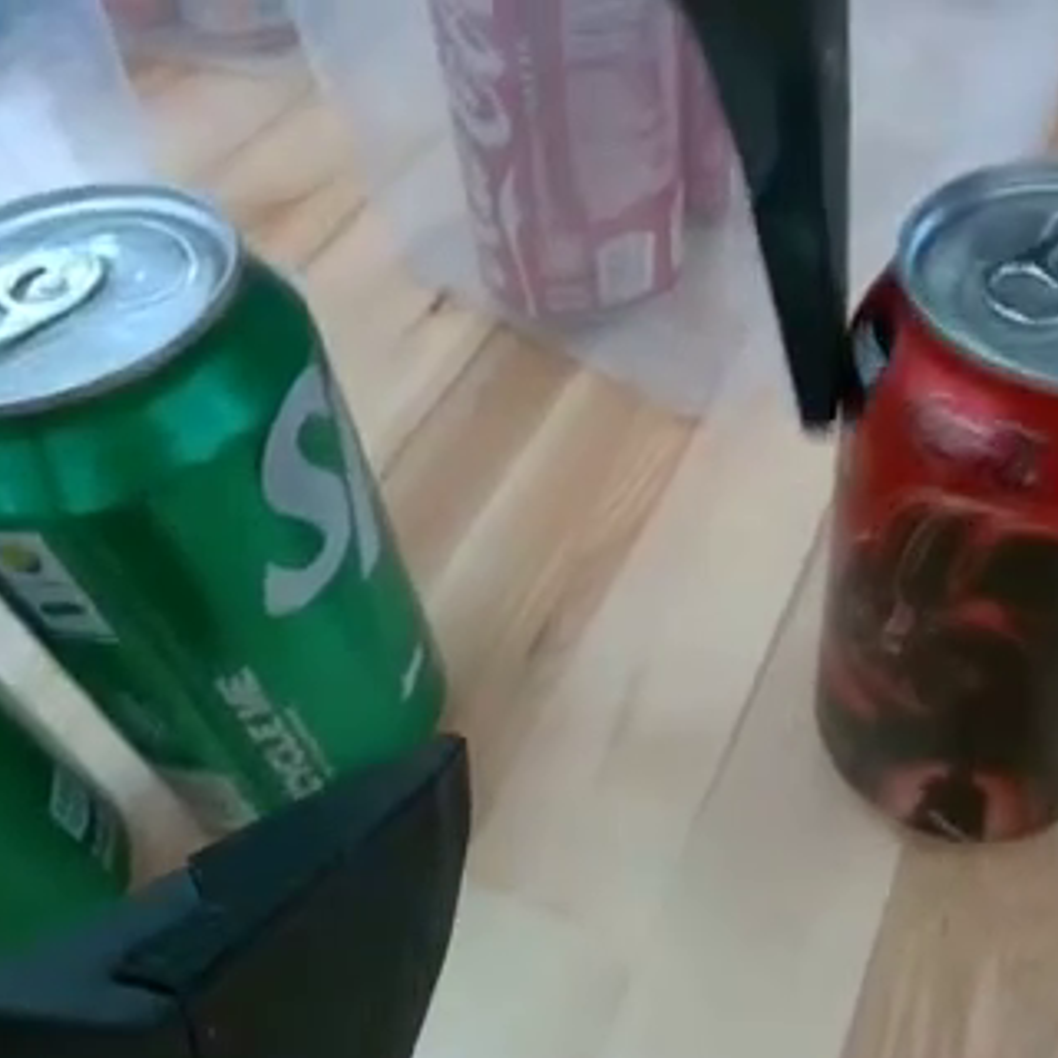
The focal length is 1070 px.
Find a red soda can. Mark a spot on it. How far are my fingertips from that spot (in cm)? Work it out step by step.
Where the fingertips would meet: pixel (787, 789), depth ≈ 11.0 cm
Red soda can: pixel (557, 64), depth ≈ 26.5 cm
Forward = object depth - fingertip depth = 26.5 - 11.0 = 15.5 cm
Right of the fingertips ≈ -4.3 cm
Down from the fingertips ≈ -15.3 cm
Straight-line distance = √(forward² + right² + down²) = √(15.5² + (-4.3)² + (-15.3)²) = 22.2 cm
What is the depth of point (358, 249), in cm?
37.2
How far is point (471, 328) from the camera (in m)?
0.34
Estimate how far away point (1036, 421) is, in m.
0.14
